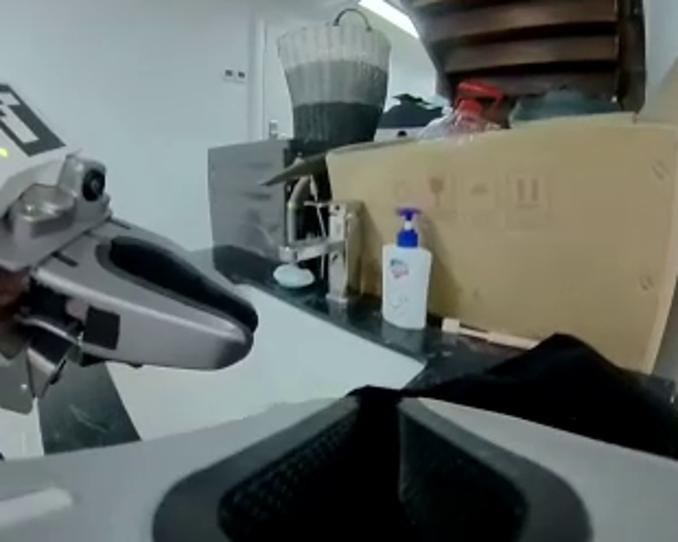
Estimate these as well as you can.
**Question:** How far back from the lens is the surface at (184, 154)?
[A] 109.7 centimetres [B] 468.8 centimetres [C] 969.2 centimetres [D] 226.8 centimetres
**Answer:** [D]

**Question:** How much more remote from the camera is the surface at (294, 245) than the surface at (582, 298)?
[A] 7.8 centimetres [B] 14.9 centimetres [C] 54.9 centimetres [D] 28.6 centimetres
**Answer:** [B]

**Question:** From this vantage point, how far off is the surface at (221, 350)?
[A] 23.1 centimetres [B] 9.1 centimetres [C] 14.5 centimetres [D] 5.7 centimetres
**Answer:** [C]

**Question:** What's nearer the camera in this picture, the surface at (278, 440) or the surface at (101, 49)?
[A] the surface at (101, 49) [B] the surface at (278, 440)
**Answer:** [B]

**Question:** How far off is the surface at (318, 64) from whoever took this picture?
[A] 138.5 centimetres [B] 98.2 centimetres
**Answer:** [B]

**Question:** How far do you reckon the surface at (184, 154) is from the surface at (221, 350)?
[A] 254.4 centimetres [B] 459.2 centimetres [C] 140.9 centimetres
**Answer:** [A]

